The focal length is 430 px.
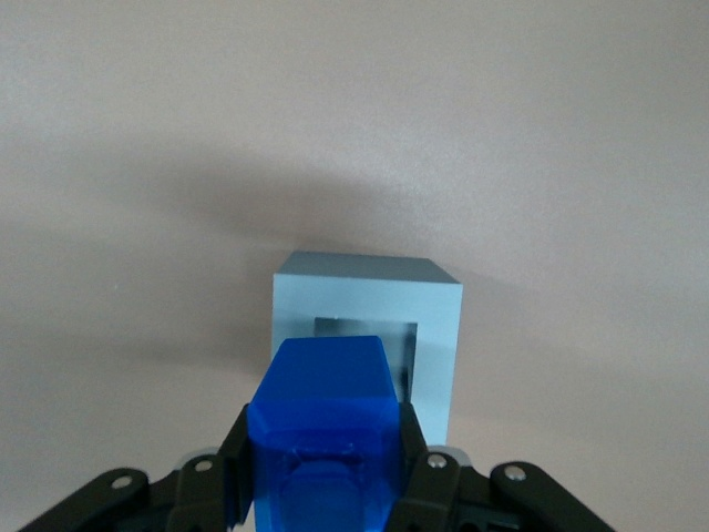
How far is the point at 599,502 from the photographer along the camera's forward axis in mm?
318

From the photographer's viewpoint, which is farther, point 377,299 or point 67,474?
point 67,474

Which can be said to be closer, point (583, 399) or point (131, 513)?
point (131, 513)

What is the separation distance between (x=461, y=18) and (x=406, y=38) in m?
0.036

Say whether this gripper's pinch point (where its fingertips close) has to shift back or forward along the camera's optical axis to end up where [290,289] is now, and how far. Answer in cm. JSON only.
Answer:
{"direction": "forward", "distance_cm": 4.6}

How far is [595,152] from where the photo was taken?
276mm

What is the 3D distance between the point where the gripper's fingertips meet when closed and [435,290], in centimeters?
8.0

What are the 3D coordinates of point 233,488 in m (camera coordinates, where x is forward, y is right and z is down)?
(0.114, -0.034, 0.060)

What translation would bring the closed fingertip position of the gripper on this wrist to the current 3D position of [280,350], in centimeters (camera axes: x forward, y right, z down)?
(2.5, -2.3, -1.8)

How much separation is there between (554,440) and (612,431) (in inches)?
1.70

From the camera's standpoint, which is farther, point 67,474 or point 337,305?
point 67,474

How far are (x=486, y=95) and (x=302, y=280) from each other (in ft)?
0.557

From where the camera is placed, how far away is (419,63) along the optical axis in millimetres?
262

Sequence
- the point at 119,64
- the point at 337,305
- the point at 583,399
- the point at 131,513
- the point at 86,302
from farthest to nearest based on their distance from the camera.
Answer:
the point at 583,399 → the point at 86,302 → the point at 119,64 → the point at 337,305 → the point at 131,513

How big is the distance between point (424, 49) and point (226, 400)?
0.860 ft

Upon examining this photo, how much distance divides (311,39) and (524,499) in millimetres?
259

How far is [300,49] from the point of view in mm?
258

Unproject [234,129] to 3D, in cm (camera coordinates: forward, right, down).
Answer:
(26.3, -7.7, -8.5)

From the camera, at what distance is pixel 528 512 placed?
0.285 ft

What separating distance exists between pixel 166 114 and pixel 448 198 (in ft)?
0.600

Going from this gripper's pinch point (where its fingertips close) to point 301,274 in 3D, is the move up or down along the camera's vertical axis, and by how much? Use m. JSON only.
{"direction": "up", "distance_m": 0.050}

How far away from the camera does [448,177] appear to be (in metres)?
0.274

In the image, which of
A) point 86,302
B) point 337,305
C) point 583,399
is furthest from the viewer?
point 583,399

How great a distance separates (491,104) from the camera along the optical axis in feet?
0.880

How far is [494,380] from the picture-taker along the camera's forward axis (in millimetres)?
298

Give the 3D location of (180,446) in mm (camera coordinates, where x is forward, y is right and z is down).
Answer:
(294, -124, 124)

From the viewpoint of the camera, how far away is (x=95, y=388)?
28.5cm
